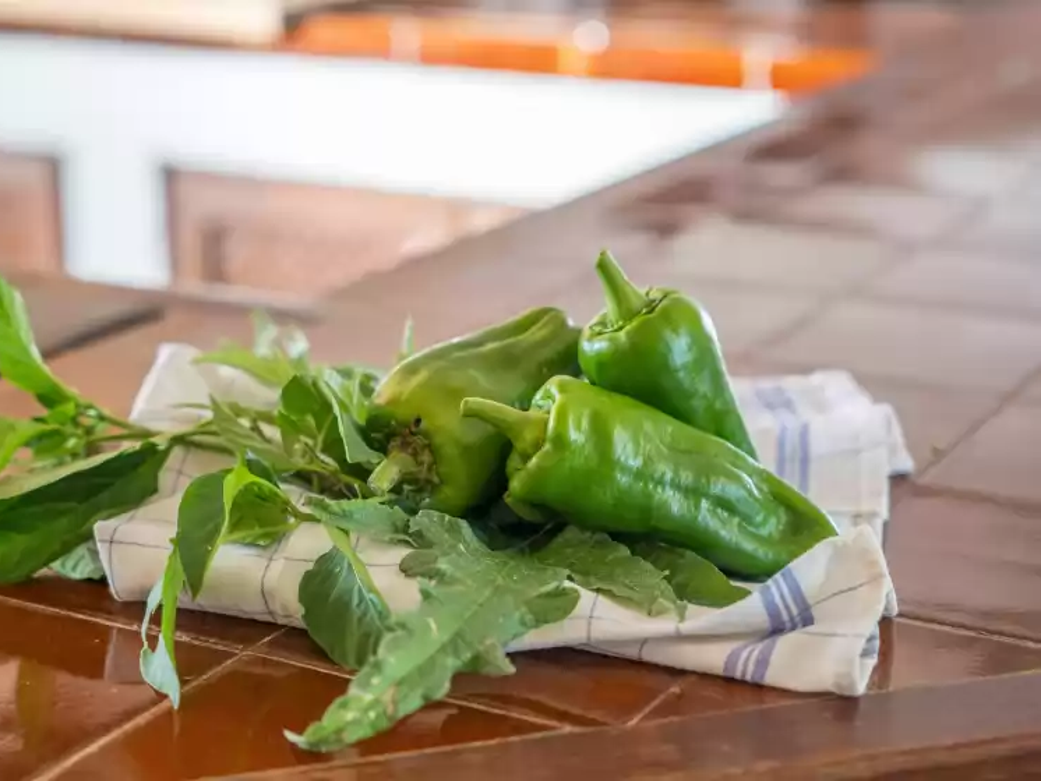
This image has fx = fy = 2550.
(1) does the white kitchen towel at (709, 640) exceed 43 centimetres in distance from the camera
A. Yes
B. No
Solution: A
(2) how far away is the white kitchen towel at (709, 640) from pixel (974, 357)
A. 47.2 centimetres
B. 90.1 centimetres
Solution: A
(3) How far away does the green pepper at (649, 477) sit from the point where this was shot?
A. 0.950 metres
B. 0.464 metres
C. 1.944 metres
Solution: A
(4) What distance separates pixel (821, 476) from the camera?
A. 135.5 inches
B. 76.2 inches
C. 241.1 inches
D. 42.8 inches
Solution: D
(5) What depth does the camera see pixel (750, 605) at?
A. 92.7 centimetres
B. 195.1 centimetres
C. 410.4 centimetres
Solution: A
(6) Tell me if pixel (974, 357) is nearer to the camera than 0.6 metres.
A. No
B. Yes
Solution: A
